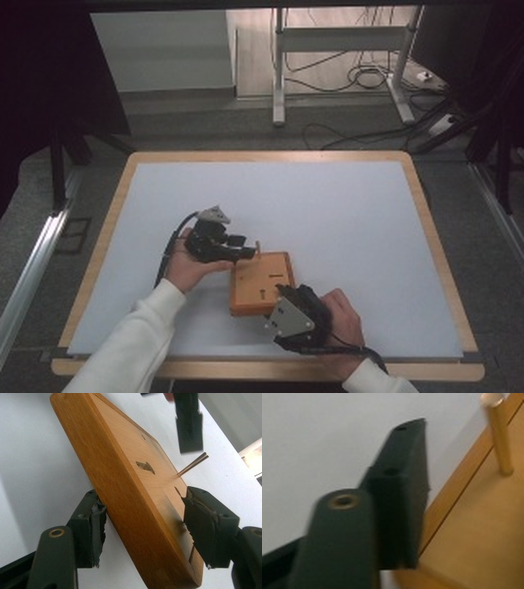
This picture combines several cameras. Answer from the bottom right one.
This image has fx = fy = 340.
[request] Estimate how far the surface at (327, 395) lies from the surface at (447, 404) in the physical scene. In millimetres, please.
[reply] It comes to 61 mm.
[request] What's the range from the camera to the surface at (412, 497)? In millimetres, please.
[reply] 86 mm from the camera.
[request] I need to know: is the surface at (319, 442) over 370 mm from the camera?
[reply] No.
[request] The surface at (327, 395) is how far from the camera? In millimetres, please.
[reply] Estimated at 175 mm.
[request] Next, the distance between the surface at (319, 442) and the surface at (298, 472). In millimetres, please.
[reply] Estimated: 17 mm.
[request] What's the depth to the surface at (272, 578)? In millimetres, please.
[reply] Its depth is about 76 mm.
